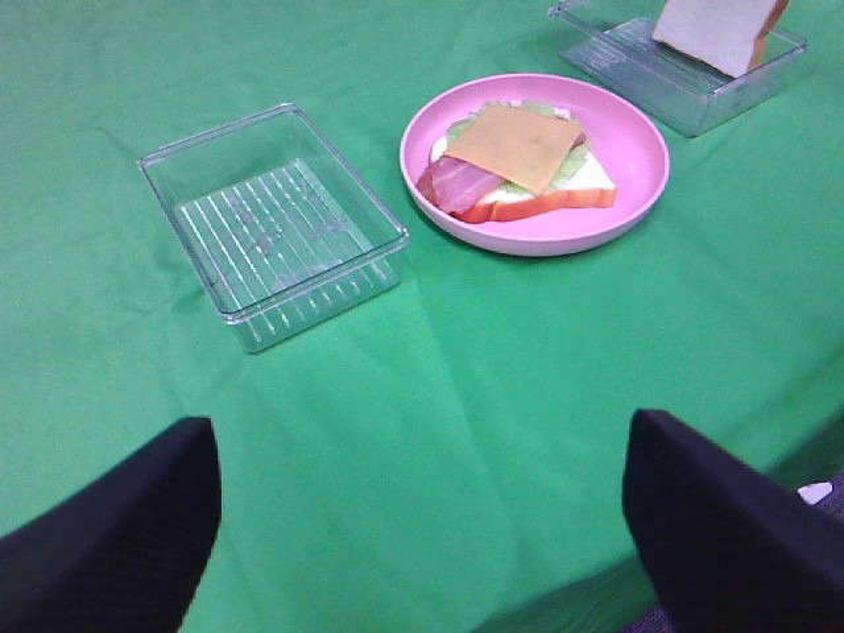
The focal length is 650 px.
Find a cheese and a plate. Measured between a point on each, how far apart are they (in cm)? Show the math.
Cheese: pixel (517, 144), depth ~ 52.4 cm
Plate: pixel (628, 144), depth ~ 54.6 cm
Difference across the image ~ 9.6 cm
Depth difference = 54.6 - 52.4 = 2.2 cm
Distance = sqrt(difference across the image**2 + depth difference**2) = sqrt(9.6**2 + 2.2**2) = 9.8 cm
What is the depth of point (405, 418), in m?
0.402
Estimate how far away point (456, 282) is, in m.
0.472
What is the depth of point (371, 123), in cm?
60.1
